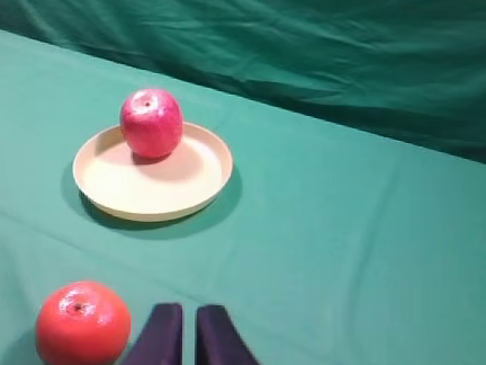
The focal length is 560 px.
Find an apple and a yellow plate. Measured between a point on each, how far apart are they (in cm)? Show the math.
Apple: at (84, 320), depth: about 43.5 cm
Yellow plate: at (169, 188), depth: about 63.8 cm
Offset across the image: about 11.9 cm
Depth offset = 63.8 - 43.5 = 20.3 cm
Total distance = sqrt(offset across the image^2 + depth offset^2) = sqrt(11.9^2 + 20.3^2) = 23.5 cm
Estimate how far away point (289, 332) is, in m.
0.491
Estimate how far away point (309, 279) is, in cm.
53.8
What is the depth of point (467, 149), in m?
0.729
